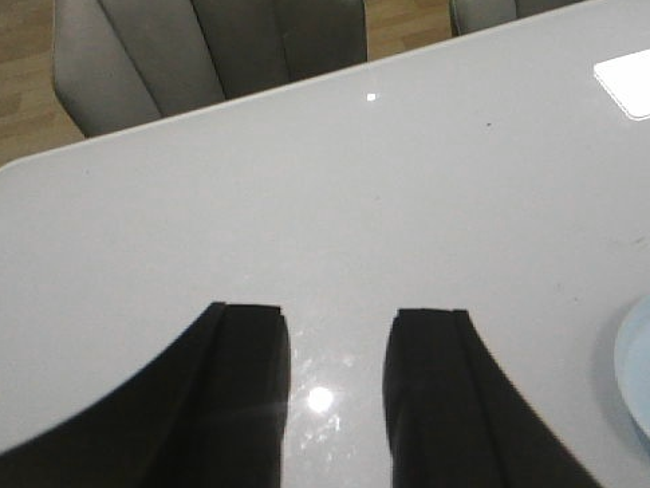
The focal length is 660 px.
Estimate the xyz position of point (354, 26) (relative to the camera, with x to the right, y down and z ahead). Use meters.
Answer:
(0.047, -0.347, 1.027)

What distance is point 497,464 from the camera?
7.8 cm

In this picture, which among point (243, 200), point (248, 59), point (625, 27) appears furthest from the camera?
point (248, 59)

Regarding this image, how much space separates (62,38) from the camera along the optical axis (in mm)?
979

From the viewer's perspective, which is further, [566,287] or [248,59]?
[248,59]

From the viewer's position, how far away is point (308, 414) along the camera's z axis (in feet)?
1.876

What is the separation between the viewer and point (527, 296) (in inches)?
23.68

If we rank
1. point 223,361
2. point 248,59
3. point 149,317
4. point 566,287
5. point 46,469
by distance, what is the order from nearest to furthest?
point 46,469
point 223,361
point 566,287
point 149,317
point 248,59

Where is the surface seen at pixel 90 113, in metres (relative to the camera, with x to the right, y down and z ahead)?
(-0.357, -0.200, 1.004)

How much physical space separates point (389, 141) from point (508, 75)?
181mm

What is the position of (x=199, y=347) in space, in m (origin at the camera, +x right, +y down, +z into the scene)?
(-0.019, 0.015, 0.099)

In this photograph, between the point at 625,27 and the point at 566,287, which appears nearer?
the point at 566,287

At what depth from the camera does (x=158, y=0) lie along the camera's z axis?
105.2 cm

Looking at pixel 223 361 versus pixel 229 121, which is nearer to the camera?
pixel 223 361

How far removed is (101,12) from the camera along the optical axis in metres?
1.013

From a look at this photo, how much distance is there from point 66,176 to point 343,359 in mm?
464

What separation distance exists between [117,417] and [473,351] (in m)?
0.053

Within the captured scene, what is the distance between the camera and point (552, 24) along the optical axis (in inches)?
33.81

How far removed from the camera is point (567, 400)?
53.5 centimetres

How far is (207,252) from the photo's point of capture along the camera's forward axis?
2.338 feet

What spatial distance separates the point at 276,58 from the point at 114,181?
1.394ft

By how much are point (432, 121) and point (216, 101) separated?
1.685 feet
